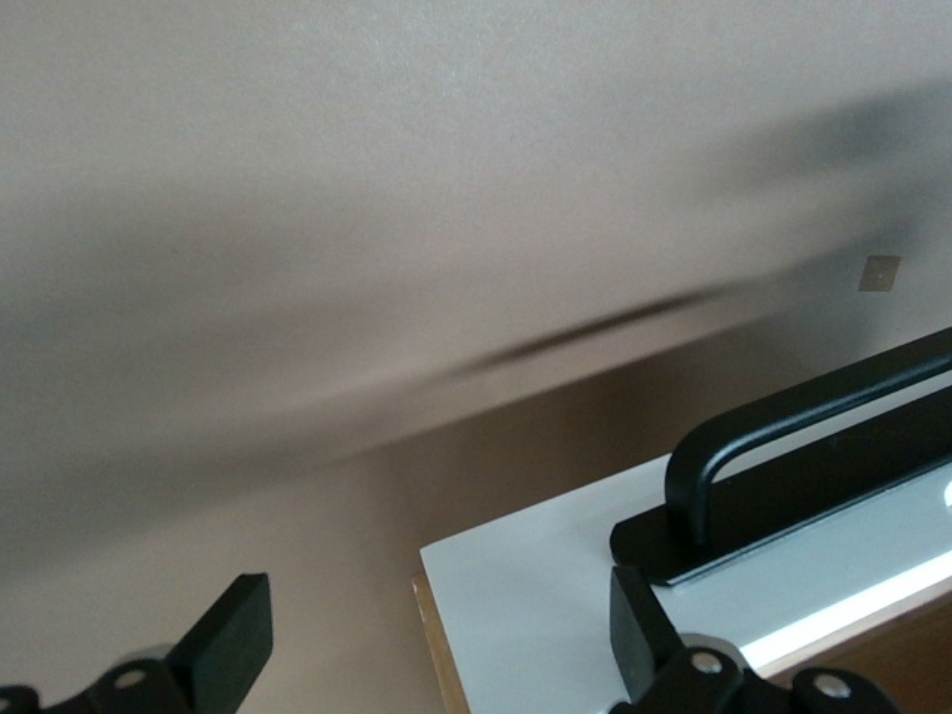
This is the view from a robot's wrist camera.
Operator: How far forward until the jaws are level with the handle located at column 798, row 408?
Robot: Estimated 0.7in.
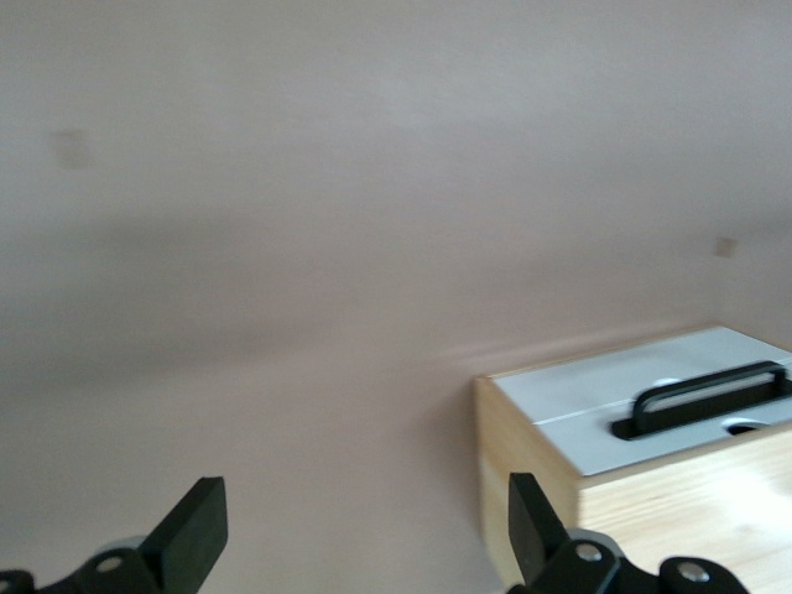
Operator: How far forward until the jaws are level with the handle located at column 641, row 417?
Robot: Estimated 10.2in.
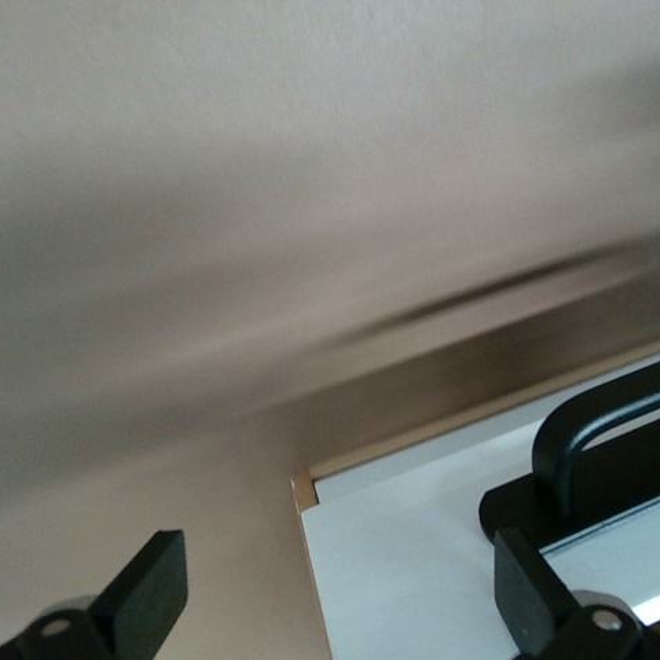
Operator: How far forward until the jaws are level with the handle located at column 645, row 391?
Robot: Estimated 1.2in.
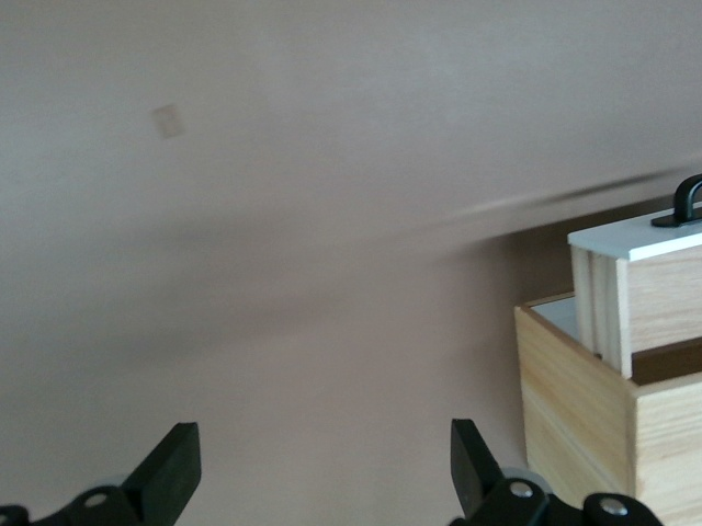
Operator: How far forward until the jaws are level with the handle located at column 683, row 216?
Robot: Estimated 7.5in.
